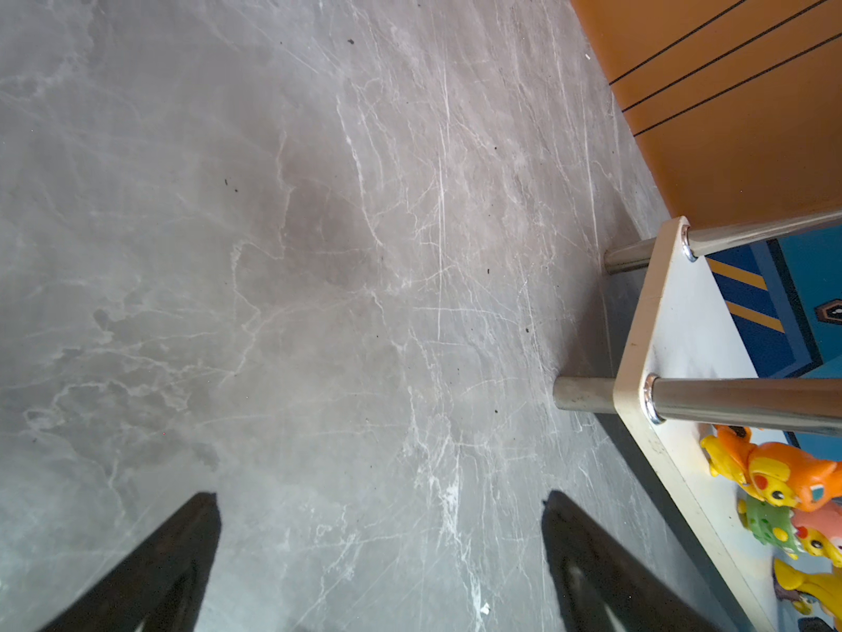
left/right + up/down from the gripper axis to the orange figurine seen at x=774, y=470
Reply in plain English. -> Shift 25 cm to the right and 10 cm down.
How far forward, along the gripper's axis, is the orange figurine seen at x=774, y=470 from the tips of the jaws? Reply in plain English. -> 9 cm more.
